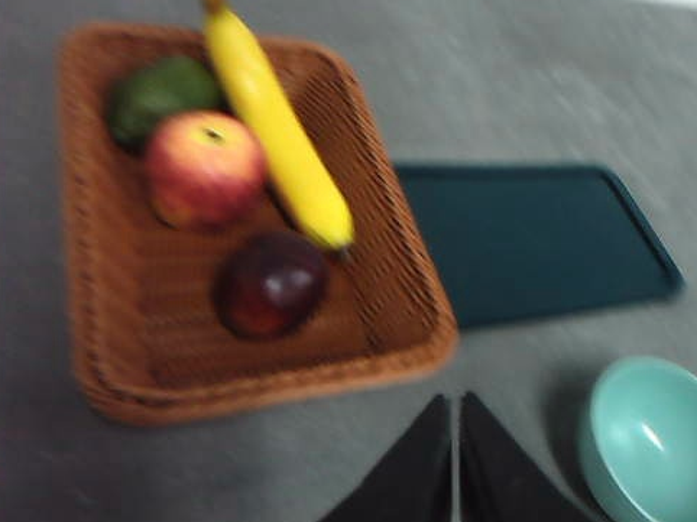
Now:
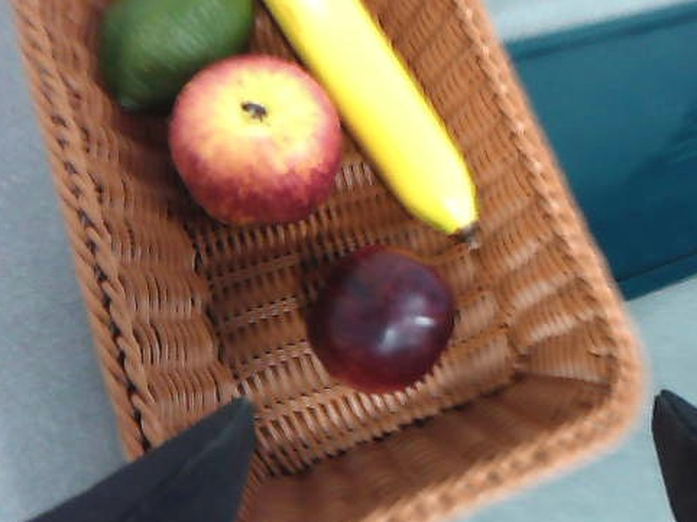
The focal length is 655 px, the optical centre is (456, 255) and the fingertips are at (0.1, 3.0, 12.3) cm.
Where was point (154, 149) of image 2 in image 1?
[127, 174]
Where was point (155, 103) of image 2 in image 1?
[137, 139]
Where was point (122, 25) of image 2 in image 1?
[128, 88]
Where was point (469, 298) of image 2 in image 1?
[341, 305]
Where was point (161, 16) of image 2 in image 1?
[157, 85]
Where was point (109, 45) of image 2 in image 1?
[115, 99]
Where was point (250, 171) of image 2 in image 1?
[200, 169]
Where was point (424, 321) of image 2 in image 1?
[299, 276]
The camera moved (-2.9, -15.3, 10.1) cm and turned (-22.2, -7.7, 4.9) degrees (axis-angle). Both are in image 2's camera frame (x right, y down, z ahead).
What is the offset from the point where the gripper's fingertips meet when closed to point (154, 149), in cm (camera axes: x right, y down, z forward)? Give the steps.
In image 1: (127, 174)
Lens distortion: small
With the camera's turn undone = (127, 174) rotated by (22.2, 7.7, -4.9) degrees = (182, -69)
Disparity in y = -69 - 149 = -218 px
Pixels from centre = -69 - 255 = -324 px
Depth = (focal length · move down - pixels from centre · move ahead) / disparity = (655 · (-15.3) - (-324) · 10.1) / (-218) = (-10021.5 - (-3272.4)) / (-218) = -6749.1 / (-218) = 31.0 cm
Right of the camera = (x - centre x) · depth / focal length = (154 - 456) · 31.0 / 655 = -14.3 cm
Down from the camera = (y - centre y) · depth / focal length = (149 - 255) · 31.0 / 655 = -5.0 cm
From the fingertips = (right, down, depth) - fingertips = (-14.3, -5.0, 31.0) - (0.1, 3.0, 12.3) = (-14.4, -8.0, 18.7) cm
Would the fingertips close on that exact spot? no
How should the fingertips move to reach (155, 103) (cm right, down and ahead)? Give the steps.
In image 1: (137, 139)
Lens distortion: small
With the camera's turn undone = (137, 139) rotated by (22.2, 7.7, -4.9) degrees = (182, -112)
Disparity in y = -112 - 103 = -215 px
Pixels from centre = -112 - 255 = -367 px
Depth = (focal length · move down - pixels from centre · move ahead) / disparity = (655 · (-15.3) - (-367) · 10.1) / (-215) = (-10021.5 - (-3706.7)) / (-215) = -6314.8 / (-215) = 29.4 cm
Right of the camera = (x - centre x) · depth / focal length = (155 - 456) · 29.4 / 655 = -13.5 cm
Down from the camera = (y - centre y) · depth / focal length = (103 - 255) · 29.4 / 655 = -6.8 cm
From the fingertips = (right, down, depth) - fingertips = (-13.5, -6.8, 29.4) - (0.1, 3.0, 12.3) = (-13.6, -9.8, 17.1) cm
Would the fingertips close on that exact spot? no
